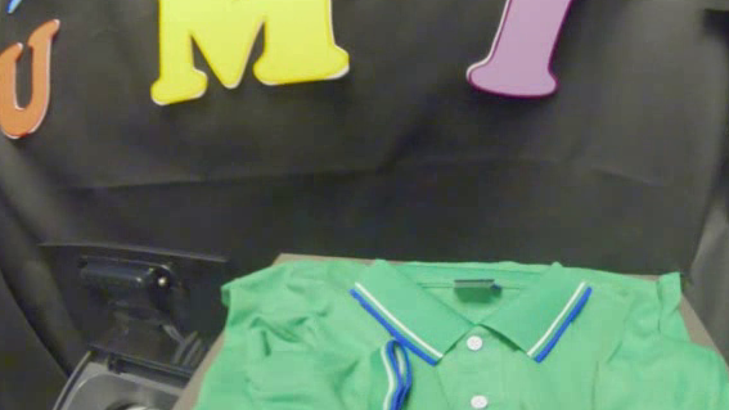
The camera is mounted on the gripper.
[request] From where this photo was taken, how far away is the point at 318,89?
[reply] Roughly 629 mm.
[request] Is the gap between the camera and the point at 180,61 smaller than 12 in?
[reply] No
